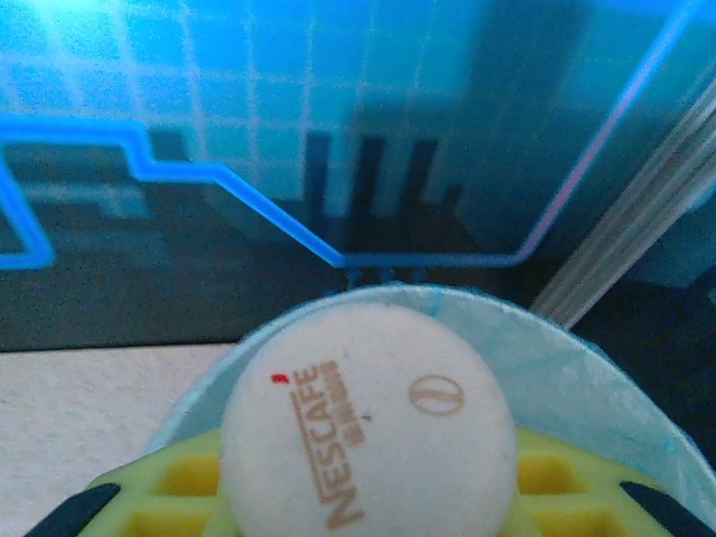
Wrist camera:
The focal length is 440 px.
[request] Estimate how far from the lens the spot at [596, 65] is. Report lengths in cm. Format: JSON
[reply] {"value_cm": 31.5}
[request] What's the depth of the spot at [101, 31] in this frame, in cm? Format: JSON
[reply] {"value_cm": 25.6}
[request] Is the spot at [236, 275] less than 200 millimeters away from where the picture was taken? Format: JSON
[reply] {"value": false}
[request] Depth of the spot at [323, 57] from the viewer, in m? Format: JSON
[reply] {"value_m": 0.286}
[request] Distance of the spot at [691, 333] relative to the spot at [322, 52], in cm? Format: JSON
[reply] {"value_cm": 39.4}
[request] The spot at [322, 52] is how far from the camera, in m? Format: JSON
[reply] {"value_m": 0.283}
